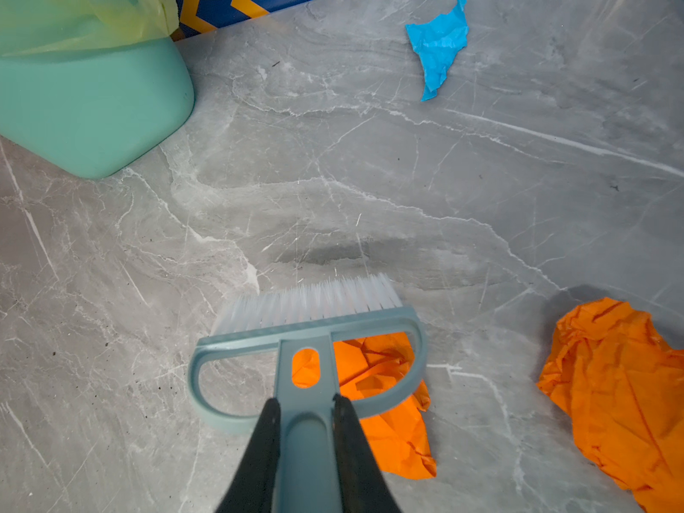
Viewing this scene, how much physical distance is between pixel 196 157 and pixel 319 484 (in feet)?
1.072

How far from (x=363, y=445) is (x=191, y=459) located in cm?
21.7

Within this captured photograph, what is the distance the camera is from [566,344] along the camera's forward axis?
0.637 ft

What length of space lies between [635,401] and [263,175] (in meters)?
0.300

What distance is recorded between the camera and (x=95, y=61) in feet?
0.721

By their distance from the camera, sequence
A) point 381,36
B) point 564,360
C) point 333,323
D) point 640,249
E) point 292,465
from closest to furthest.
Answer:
point 292,465
point 333,323
point 564,360
point 640,249
point 381,36

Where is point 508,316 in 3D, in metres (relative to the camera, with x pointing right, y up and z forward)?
(0.114, -0.039, 0.218)

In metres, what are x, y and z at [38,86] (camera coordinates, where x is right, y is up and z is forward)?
(-0.254, 0.134, 0.208)

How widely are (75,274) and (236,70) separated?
28.9cm

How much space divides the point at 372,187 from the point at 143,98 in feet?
0.818

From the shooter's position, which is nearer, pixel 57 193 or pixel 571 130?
pixel 571 130

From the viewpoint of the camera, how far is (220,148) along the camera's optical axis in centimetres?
30.4

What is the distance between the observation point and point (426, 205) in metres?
0.251

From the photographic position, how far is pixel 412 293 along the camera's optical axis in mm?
231

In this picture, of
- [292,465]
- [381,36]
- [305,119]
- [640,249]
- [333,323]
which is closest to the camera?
[292,465]

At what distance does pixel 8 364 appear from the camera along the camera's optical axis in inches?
10.14

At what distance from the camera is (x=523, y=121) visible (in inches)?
10.38

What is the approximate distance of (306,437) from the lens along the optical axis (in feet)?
0.243

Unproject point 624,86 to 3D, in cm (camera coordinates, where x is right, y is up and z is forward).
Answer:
(22.6, 12.9, 26.1)

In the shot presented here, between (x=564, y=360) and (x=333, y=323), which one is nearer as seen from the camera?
(x=333, y=323)

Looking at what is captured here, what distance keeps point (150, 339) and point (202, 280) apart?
6.8 cm

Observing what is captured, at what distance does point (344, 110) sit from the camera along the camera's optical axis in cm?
29.5

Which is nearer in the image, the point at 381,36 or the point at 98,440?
the point at 98,440
